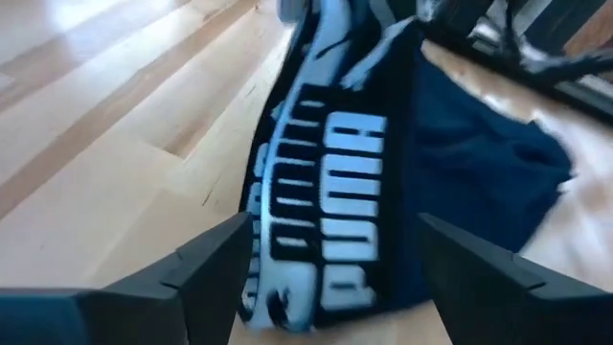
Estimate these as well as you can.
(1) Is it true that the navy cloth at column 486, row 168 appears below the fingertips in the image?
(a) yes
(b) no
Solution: (b)
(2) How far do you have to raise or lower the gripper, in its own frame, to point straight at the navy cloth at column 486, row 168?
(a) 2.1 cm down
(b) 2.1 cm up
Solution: (a)
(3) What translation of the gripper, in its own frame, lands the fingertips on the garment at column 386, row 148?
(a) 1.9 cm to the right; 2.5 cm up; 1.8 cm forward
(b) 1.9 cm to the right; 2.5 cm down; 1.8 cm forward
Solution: (a)
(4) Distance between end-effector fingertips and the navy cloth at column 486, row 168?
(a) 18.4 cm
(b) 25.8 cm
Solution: (a)
